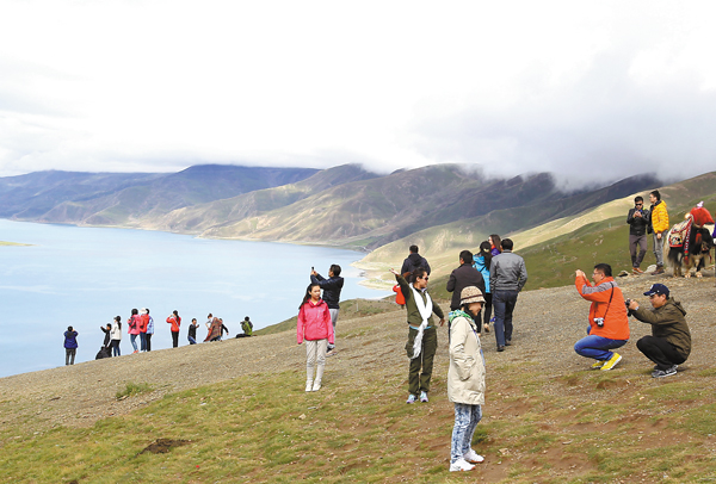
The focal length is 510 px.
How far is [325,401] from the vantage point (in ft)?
47.7

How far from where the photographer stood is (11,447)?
49.0ft

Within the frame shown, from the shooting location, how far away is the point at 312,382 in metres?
16.0

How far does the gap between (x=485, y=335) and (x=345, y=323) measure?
16.7m

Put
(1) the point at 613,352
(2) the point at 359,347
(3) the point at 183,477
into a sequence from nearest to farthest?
(3) the point at 183,477 → (1) the point at 613,352 → (2) the point at 359,347

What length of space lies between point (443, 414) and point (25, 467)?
10.5 m

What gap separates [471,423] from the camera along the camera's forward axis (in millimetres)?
8484

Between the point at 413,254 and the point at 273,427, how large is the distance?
8.35 meters

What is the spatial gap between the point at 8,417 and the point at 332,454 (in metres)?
15.2

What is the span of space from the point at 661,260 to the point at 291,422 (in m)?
20.5

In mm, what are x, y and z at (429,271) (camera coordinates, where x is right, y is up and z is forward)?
(2028, -835, 14703)

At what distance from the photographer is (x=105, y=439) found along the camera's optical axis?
14.2 metres

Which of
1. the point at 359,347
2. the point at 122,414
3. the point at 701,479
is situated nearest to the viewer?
the point at 701,479

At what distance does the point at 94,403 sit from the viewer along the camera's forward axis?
63.3 ft

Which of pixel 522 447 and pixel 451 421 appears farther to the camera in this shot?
pixel 451 421

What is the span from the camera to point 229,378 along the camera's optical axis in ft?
67.7

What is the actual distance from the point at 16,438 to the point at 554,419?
15867 millimetres

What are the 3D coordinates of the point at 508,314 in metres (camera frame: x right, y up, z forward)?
(4.83, -2.31, 16.47)

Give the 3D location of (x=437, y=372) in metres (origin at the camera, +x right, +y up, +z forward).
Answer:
(2.41, -3.97, 15.62)

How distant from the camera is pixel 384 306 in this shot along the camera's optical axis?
157 ft

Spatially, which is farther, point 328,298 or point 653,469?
point 328,298

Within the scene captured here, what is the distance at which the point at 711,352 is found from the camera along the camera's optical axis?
12484 mm

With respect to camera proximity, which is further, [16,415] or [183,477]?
[16,415]
